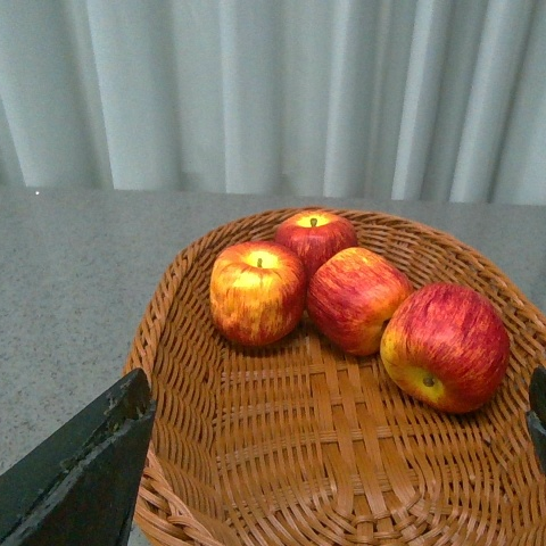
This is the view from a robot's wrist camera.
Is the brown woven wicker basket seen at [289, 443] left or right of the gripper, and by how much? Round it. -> Looks like 1 centimeter to the left.
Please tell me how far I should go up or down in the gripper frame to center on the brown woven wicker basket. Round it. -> 14 centimeters down in the tool frame.
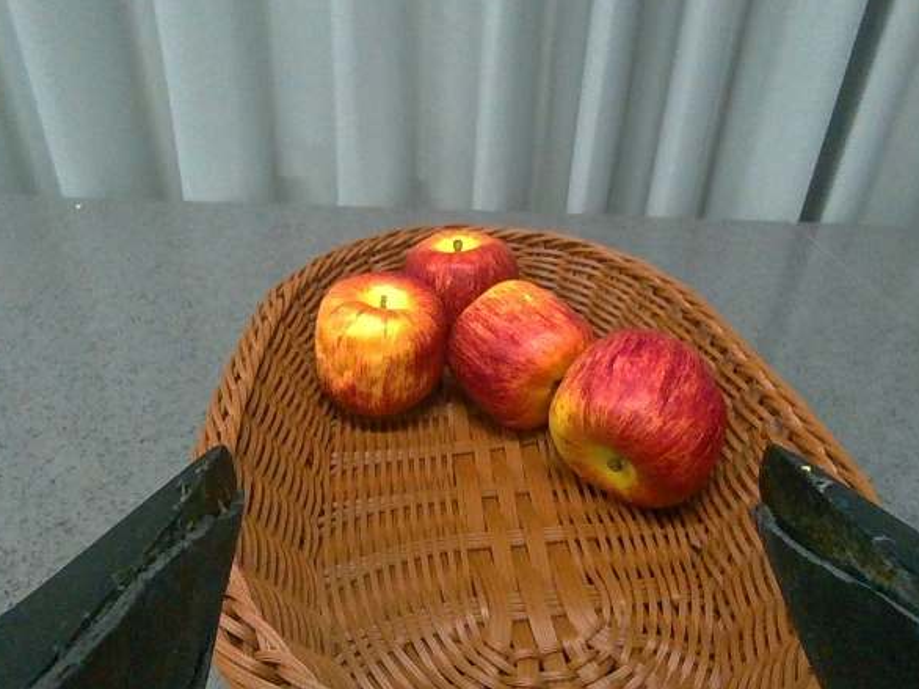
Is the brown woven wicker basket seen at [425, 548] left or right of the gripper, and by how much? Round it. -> Looks like 1 centimeter to the left.
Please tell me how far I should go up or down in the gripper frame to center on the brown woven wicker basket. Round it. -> 14 centimeters down in the tool frame.
